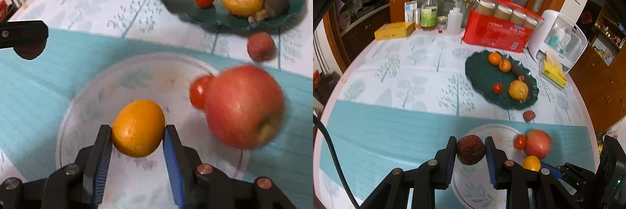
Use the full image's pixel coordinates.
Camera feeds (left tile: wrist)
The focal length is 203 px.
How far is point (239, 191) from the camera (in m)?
0.062
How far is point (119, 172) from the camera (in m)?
0.176
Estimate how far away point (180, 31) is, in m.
0.254
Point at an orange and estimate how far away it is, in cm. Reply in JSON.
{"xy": [138, 129], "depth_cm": 10.3}
